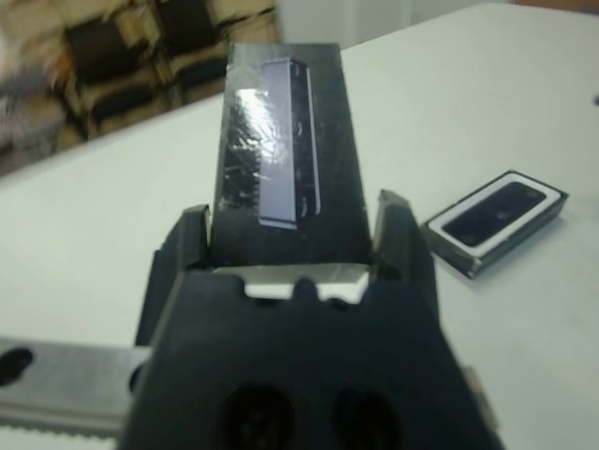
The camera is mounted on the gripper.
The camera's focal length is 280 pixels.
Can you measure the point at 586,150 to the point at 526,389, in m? about 0.256 m
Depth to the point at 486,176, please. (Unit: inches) about 10.9 in
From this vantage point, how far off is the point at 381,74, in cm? about 51.4 cm
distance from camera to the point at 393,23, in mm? about 2371 mm
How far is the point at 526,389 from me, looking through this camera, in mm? about 152 mm
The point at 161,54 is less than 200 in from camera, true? yes
